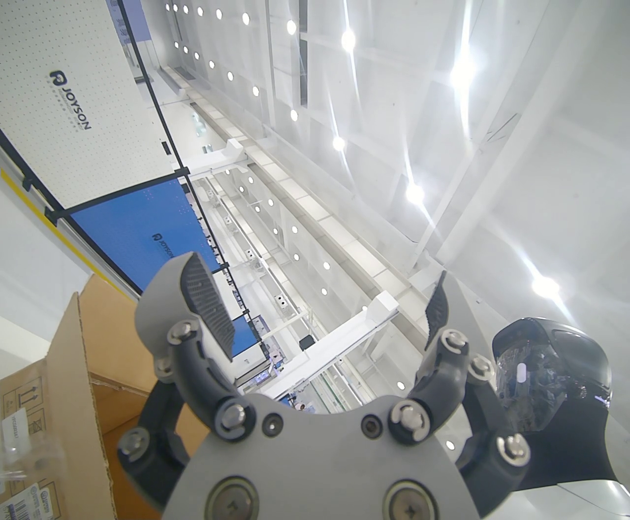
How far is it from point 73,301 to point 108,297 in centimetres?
14.6

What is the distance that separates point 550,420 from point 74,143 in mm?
2667

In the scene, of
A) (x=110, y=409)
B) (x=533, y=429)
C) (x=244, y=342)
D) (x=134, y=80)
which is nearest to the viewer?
(x=533, y=429)

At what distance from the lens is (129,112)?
162.6 centimetres

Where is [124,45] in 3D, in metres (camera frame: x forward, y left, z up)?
(1.448, 1.355, 1.468)

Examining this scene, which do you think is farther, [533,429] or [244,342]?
[244,342]

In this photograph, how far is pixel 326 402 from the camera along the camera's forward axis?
22.581 feet

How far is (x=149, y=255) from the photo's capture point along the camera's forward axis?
243.8 centimetres

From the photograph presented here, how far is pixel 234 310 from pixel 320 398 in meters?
4.728

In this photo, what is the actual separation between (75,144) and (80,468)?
7.644ft

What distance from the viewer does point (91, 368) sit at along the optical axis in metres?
0.311

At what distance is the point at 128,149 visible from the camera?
5.787 feet

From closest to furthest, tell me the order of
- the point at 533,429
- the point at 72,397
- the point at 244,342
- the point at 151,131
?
the point at 72,397 → the point at 533,429 → the point at 151,131 → the point at 244,342

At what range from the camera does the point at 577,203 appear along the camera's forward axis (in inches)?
103.90

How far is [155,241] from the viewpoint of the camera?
2.377m

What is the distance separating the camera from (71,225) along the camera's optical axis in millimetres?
1850

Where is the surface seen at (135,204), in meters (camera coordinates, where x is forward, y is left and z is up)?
(2.043, 1.670, 0.502)

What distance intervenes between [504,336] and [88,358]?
725 mm

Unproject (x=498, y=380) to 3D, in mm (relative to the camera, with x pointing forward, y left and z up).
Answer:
(444, -348, -238)

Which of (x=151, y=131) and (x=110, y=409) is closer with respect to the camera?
(x=110, y=409)

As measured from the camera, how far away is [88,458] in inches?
6.16

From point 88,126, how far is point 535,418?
2.609 meters

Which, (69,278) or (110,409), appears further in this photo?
(69,278)
